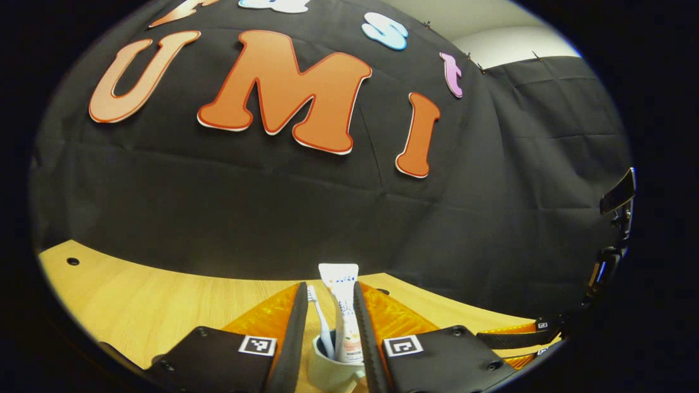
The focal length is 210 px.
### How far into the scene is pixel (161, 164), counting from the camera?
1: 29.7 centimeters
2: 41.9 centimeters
1: 29.7 centimeters

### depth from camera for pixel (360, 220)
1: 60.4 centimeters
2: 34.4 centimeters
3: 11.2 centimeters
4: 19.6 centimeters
1: 60.4 centimeters

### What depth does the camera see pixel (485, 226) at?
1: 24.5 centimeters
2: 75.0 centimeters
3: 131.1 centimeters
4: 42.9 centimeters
2: 75.0 centimeters

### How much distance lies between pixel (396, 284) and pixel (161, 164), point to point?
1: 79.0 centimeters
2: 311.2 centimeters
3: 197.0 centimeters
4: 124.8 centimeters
1: 79.0 centimeters

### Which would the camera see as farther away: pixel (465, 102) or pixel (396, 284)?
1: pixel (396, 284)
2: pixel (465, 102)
2: pixel (465, 102)

